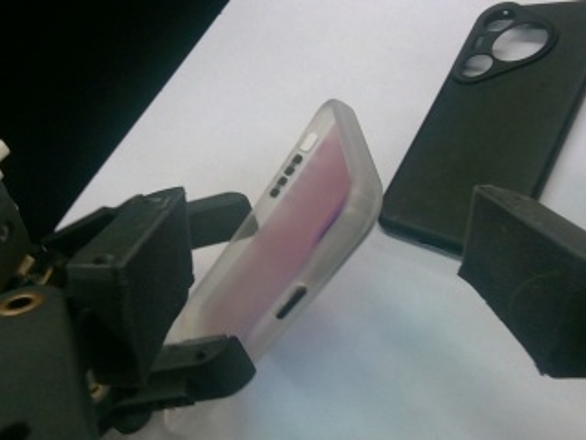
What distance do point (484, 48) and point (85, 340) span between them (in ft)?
0.86

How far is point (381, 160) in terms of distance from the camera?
0.855ft

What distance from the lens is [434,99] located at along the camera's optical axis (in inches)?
9.73

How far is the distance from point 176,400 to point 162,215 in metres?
0.07

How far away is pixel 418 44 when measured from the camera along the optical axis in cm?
29.0

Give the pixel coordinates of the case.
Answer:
(297, 228)

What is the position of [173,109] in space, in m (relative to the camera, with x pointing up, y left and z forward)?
(0.128, 0.138, 0.460)

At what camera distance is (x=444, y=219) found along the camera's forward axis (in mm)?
208

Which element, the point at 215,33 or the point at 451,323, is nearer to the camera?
the point at 451,323

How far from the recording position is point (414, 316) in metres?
0.20

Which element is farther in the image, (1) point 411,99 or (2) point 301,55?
(2) point 301,55

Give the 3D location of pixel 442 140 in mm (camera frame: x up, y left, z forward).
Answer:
(47, -87, 231)

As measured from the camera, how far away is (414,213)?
0.718ft

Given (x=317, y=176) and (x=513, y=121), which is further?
(x=513, y=121)

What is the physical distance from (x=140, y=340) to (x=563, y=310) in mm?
80

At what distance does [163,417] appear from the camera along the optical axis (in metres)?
0.26

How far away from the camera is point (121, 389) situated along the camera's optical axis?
130mm

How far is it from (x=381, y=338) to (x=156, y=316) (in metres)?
0.15
